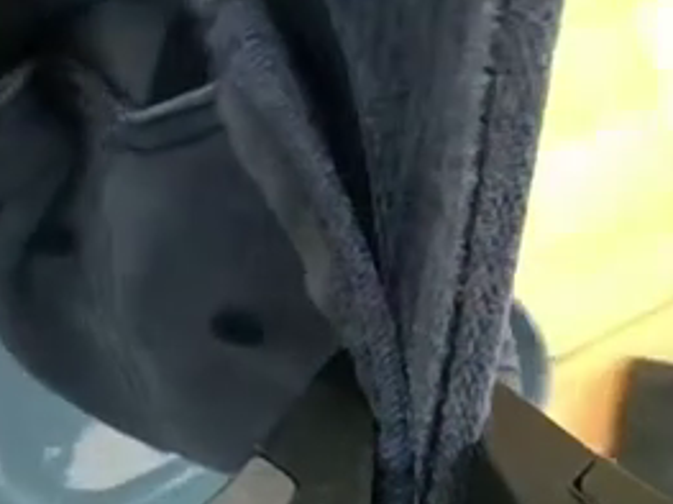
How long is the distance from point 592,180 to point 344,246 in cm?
31.4

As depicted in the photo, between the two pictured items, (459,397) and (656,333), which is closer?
(459,397)

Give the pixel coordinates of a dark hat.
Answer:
[282,90]

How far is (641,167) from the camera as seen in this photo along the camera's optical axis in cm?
38.8

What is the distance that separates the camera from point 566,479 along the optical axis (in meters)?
0.07

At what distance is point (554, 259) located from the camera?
37.1 centimetres

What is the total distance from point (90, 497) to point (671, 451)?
0.760 feet

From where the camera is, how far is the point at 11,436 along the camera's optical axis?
28.9 cm

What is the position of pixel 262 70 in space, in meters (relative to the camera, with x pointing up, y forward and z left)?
(0.021, 0.096, 0.009)

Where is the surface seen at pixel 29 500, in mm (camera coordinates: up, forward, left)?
(-87, 290, 108)

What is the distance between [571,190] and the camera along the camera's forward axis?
377mm

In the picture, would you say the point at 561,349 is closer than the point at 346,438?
No

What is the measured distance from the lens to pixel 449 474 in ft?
0.26

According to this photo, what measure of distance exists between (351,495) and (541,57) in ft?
0.14

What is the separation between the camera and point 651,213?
38.8 cm

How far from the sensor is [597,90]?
0.38m

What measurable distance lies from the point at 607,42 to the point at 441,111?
340mm

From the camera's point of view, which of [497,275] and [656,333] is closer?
[497,275]
